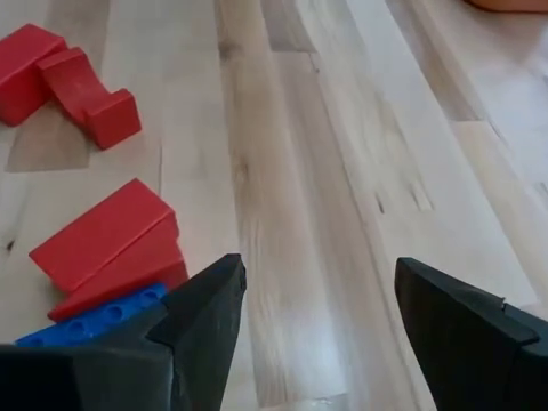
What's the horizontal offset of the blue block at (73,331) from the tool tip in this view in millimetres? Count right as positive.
-103
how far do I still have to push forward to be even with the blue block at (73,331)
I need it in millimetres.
34
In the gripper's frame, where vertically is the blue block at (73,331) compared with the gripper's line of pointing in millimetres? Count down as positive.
+50
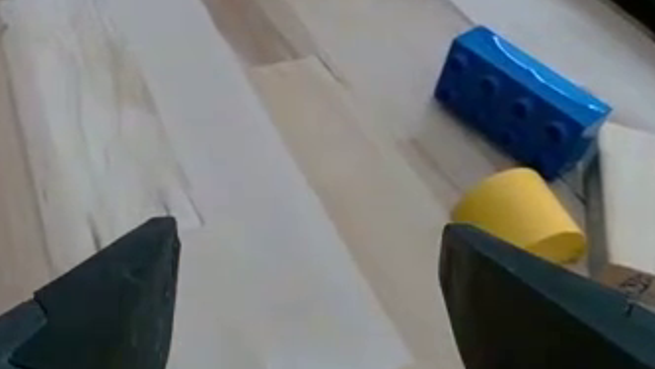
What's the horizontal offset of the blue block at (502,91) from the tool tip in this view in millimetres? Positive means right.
+89
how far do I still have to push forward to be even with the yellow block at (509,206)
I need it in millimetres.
104
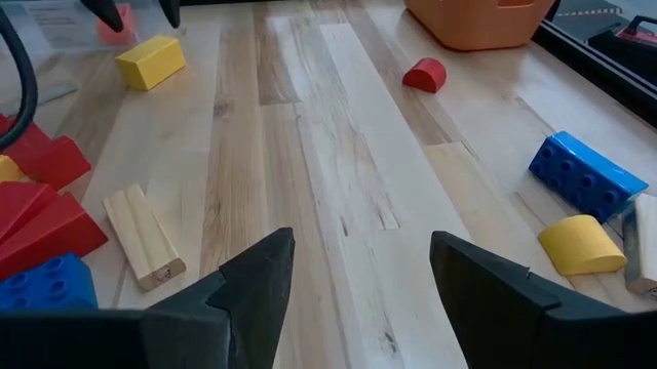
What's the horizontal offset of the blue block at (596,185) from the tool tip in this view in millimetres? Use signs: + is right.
+166
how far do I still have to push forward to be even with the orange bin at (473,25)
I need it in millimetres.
320
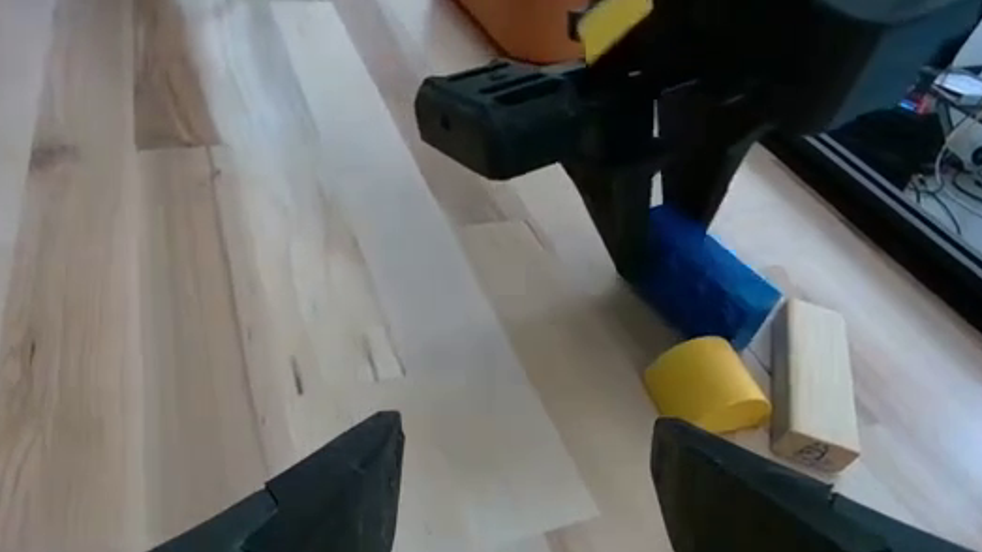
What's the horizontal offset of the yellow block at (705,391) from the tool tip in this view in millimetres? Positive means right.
+71
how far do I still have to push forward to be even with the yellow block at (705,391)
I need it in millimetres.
100
